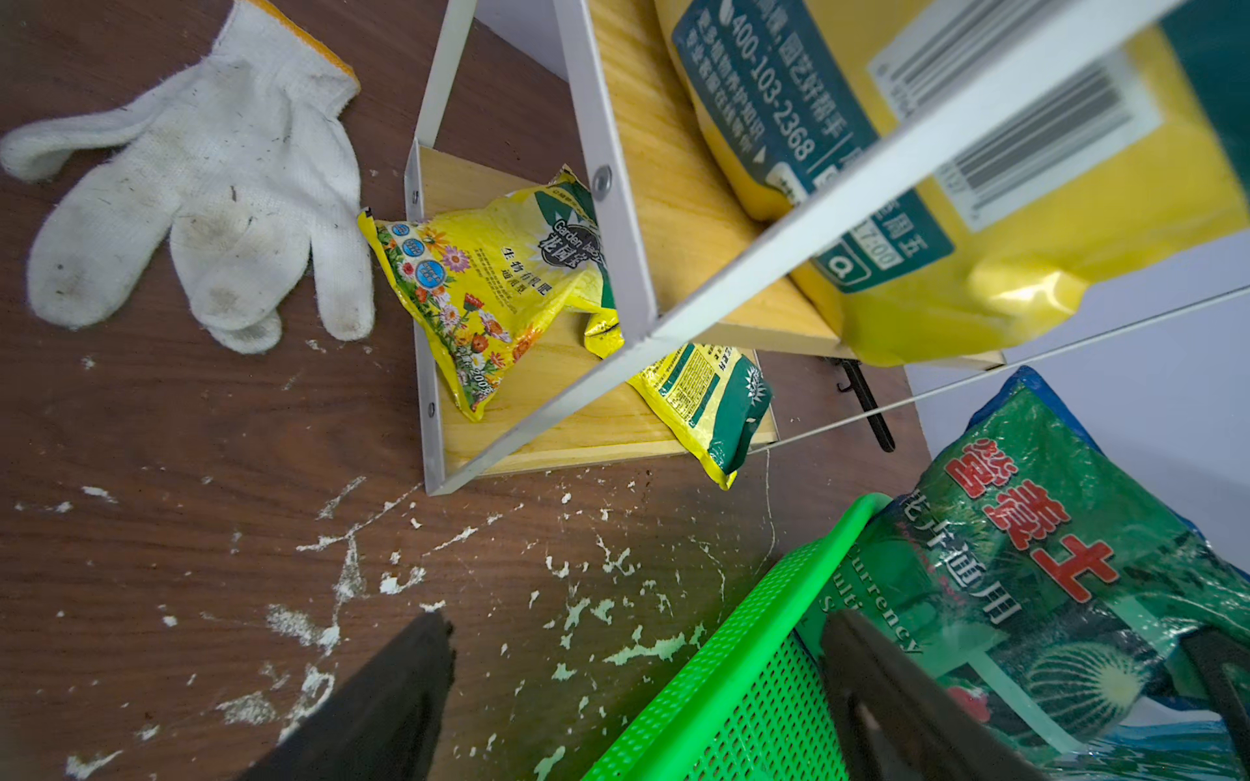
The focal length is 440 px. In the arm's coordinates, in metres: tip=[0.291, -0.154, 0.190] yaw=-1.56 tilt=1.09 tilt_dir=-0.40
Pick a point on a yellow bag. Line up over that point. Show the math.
Yellow bag: at (1104, 183)
Spot straight below the gripper: (416, 633)
Offset right in the image ≈ 0.030 m
Offset up in the image ≈ 0.063 m
Image right, in the arm's axes = (cos(yaw), sin(yaw)) = (cos(-1.56), sin(-1.56)) = (0.011, -1.000)
Image up, in the arm's axes = (-sin(yaw), cos(yaw)) = (1.000, 0.011)
Move = offset right * image right + offset up * image up = 0.030 * (0.011, -1.000) + 0.063 * (1.000, 0.011) = (0.063, -0.029) m
New position = tip + move = (0.291, -0.154) + (0.063, -0.029) = (0.354, -0.183) m
Length of the move = sqrt(0.063^2 + (-0.029)^2) = 0.069 m
Lined up to begin with (within 0.02 m)? 0.069 >= 0.02, so no
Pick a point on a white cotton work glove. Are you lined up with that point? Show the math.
White cotton work glove: at (236, 174)
Spot straight below the gripper: (416, 633)
Offset right in the image ≈ -0.132 m
Offset up in the image ≈ 0.193 m
Image right, in the arm's axes = (cos(yaw), sin(yaw)) = (cos(-1.56), sin(-1.56)) = (0.011, -1.000)
Image up, in the arm's axes = (-sin(yaw), cos(yaw)) = (1.000, 0.011)
Move = offset right * image right + offset up * image up = -0.132 * (0.011, -1.000) + 0.193 * (1.000, 0.011) = (0.192, 0.134) m
New position = tip + move = (0.291, -0.154) + (0.192, 0.134) = (0.483, -0.020) m
Length of the move = sqrt(0.192^2 + 0.134^2) = 0.234 m
Lined up (within 0.02 m)? 0.234 >= 0.02, so no
